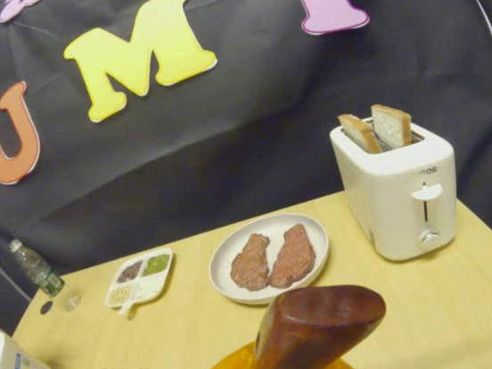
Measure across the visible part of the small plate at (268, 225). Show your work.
Real size ≈ 20.4 cm
Edges: (212, 283), (326, 232)
Size in the image = sqrt((326 - 212)^2 + (283 - 232)^2) = 125 px
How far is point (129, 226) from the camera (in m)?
0.731
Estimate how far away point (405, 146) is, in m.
0.311
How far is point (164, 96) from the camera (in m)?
0.576
